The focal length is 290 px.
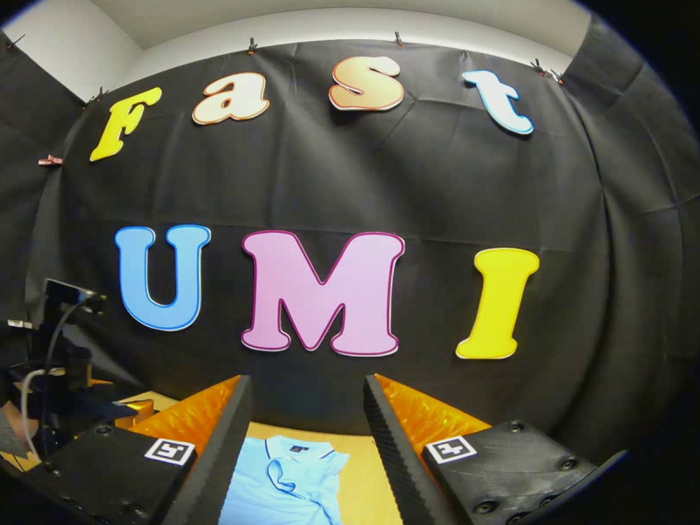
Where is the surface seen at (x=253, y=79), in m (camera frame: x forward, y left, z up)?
(0.623, 0.262, 0.621)

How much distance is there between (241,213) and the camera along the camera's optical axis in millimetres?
590

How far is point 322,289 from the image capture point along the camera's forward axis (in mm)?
588

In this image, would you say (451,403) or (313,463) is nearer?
(313,463)

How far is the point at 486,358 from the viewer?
0.590 metres

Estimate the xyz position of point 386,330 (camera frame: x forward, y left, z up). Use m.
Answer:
(0.592, -0.083, -0.167)

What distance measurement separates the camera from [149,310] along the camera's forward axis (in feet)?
1.879

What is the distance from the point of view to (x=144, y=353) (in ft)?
1.952

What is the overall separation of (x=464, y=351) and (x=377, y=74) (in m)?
0.858

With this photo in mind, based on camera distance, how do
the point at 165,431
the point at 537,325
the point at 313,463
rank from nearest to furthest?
1. the point at 165,431
2. the point at 313,463
3. the point at 537,325

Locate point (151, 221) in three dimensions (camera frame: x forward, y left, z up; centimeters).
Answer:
(58.0, 51.1, 12.1)

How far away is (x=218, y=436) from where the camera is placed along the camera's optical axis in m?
0.077

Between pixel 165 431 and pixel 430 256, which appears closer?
pixel 165 431

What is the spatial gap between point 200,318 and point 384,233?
48.9 cm

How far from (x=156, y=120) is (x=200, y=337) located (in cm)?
72.0

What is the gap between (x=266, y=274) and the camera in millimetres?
584

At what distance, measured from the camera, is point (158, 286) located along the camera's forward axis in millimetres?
581

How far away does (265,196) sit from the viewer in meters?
0.593

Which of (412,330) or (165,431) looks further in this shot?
(412,330)

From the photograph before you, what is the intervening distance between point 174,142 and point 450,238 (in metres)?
0.767

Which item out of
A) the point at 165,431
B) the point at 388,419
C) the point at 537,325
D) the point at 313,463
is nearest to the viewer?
the point at 165,431

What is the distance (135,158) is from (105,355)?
2.269ft

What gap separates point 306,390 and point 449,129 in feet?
2.669
